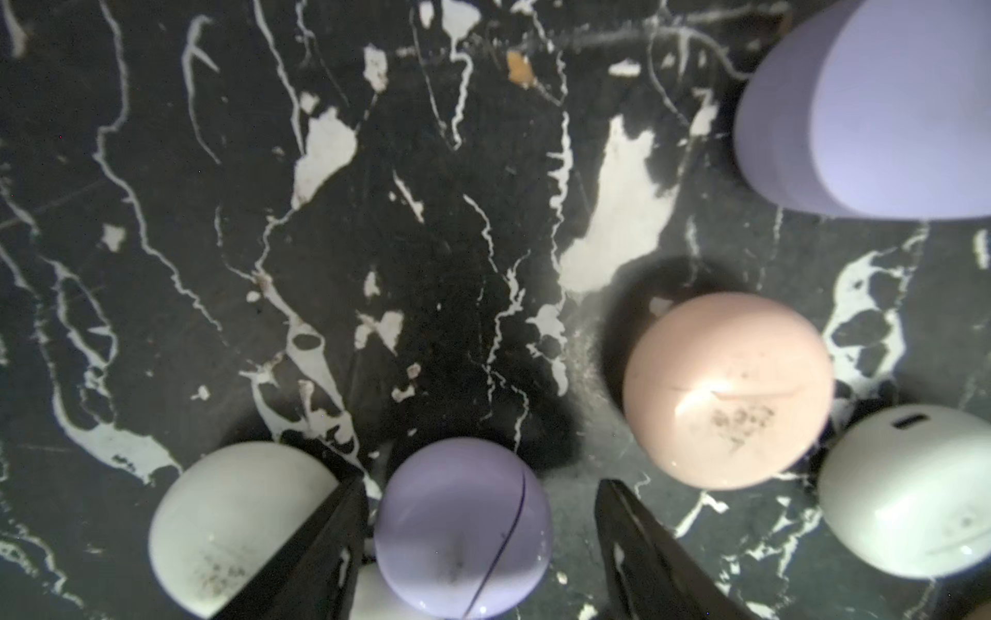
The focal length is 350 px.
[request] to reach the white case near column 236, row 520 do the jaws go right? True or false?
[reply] false
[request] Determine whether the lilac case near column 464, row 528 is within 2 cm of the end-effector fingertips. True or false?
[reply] true
